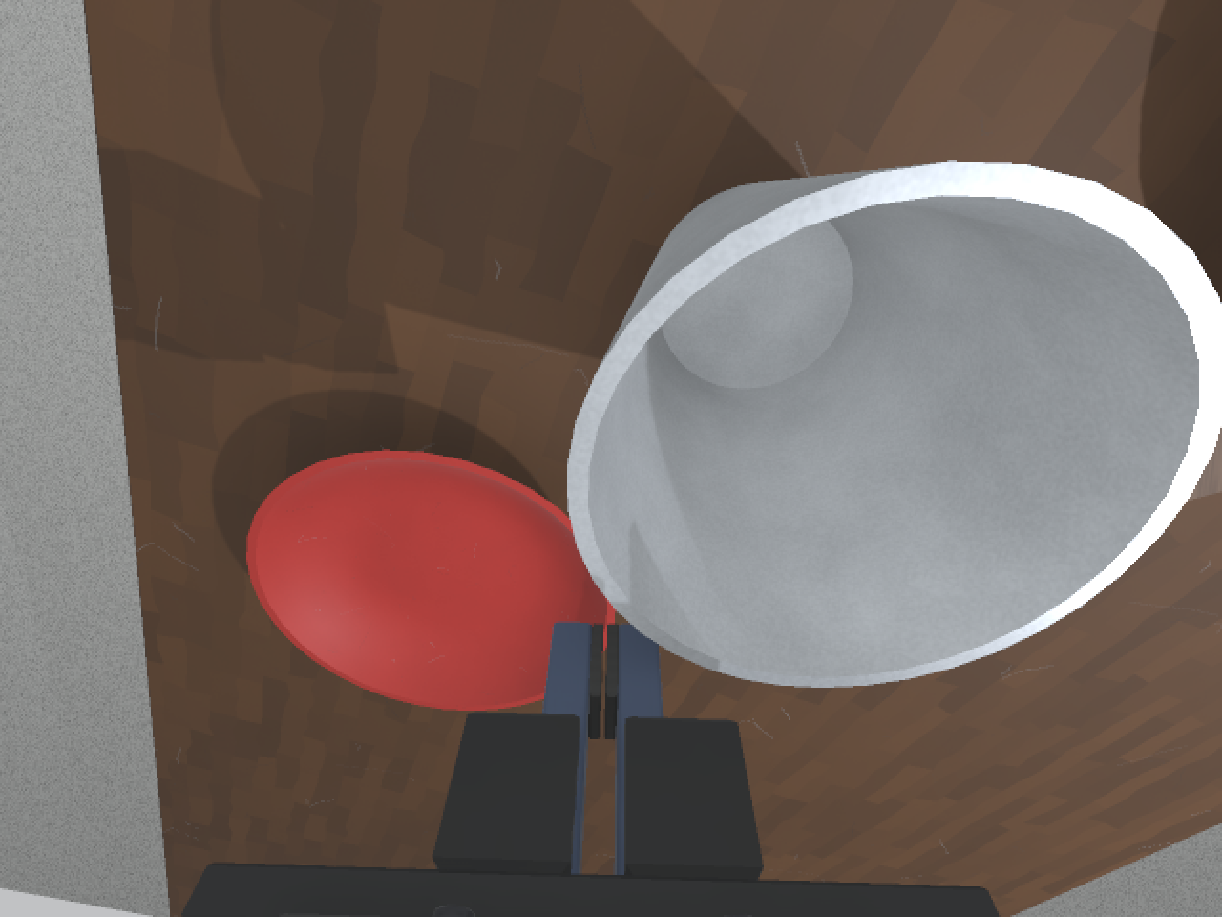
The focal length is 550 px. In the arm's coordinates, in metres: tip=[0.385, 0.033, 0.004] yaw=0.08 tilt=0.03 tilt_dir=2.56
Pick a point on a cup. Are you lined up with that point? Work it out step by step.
Cup: pixel (892, 419)
Where the gripper would land: (618, 436)
Offset right in the image ≈ 0.064 m
Offset up in the image ≈ 0.032 m
Image right, in the arm's axes = (cos(yaw), sin(yaw)) = (cos(0.08), sin(0.08)) = (0.997, 0.080)
Image up, in the arm's axes = (-sin(yaw), cos(yaw)) = (-0.080, 0.997)
Move = offset right × image right + offset up × image up = 0.064 × (0.997, 0.080) + 0.032 × (-0.080, 0.997) = (0.061, 0.037) m
Target = tip + move = (0.385, 0.033) + (0.061, 0.037) = (0.446, 0.070) m
Distance to move = √(0.061² + 0.037²) = 0.071 m
Lined up (within 0.02 m)? 0.071 ≥ 0.02, so no
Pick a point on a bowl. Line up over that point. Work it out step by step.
Bowl: pixel (421, 577)
Where the gripper would land: (618, 436)
Offset right in the image ≈ -0.076 m
Offset up in the image ≈ -0.066 m
Image right, in the arm's axes = (cos(yaw), sin(yaw)) = (cos(0.08), sin(0.08)) = (0.997, 0.080)
Image up, in the arm's axes = (-sin(yaw), cos(yaw)) = (-0.080, 0.997)
Move = offset right × image right + offset up × image up = -0.076 × (0.997, 0.080) + (-0.066) × (-0.080, 0.997) = (-0.070, -0.072) m
Target = tip + move = (0.385, 0.033) + (-0.070, -0.072) = (0.315, -0.039) m
Distance to move = √((-0.070)² + (-0.072)²) = 0.100 m
Lined up before moving (within 0.02 m)? 0.100 ≥ 0.02, so no
